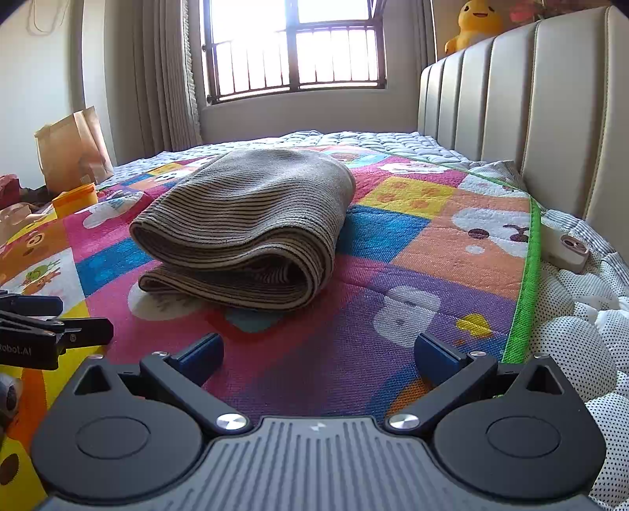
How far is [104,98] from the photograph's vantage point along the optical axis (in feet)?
4.625

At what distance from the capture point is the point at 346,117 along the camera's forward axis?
1.936 metres

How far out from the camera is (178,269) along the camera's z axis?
0.663 feet

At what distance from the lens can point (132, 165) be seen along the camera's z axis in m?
1.179

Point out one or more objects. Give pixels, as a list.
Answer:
- brown paper bag (75,149)

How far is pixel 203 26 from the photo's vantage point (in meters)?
1.628

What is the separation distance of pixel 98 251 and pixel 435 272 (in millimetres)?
367

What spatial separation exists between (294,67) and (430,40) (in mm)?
1020

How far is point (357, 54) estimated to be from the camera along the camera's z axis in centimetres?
175.6

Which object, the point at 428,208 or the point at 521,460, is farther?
the point at 428,208

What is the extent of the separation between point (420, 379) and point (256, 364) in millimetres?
85

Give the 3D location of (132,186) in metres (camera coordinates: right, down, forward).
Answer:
(-0.479, -0.205, 0.628)

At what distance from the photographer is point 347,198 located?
0.220m

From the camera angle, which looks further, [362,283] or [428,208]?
[428,208]

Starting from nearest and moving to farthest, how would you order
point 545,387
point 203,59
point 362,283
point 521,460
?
point 521,460 < point 545,387 < point 362,283 < point 203,59

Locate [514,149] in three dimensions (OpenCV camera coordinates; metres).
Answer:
(0.354, -0.212, 0.413)

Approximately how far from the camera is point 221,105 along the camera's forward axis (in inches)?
76.75

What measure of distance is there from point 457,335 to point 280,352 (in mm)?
102
